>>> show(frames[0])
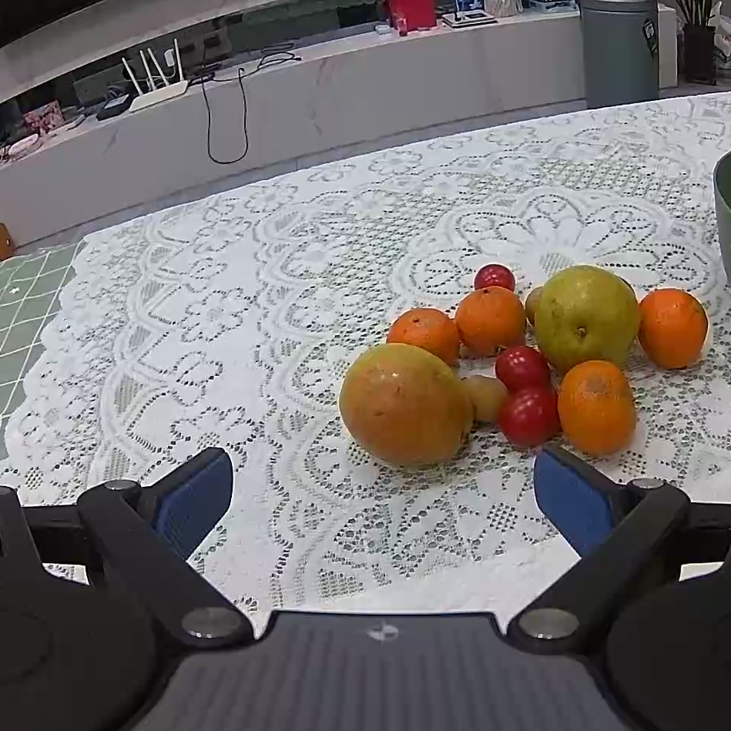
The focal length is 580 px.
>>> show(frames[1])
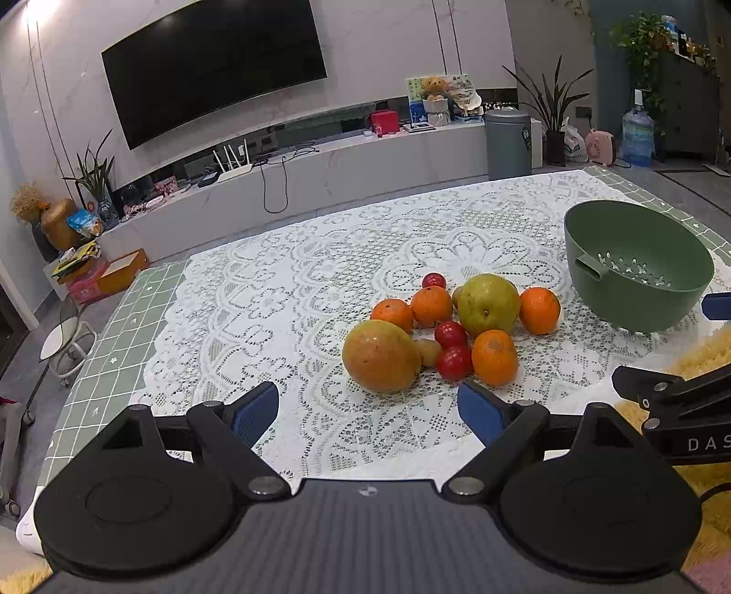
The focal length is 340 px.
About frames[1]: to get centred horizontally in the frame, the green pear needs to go left.
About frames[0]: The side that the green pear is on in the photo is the right.
